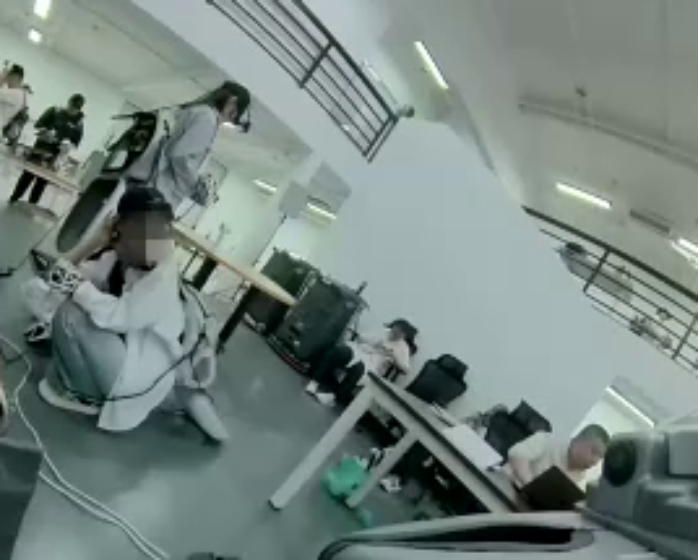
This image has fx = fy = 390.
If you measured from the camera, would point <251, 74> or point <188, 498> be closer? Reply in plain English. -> I'd say point <188, 498>.
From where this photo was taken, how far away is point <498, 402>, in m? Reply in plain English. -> Point <498, 402> sits about 4.0 meters away.
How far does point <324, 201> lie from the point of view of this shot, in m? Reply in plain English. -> Maybe 6.0 meters.
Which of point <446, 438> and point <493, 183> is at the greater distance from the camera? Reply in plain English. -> The more distant is point <493, 183>.
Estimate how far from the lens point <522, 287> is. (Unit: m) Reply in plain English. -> It's 4.4 meters away.
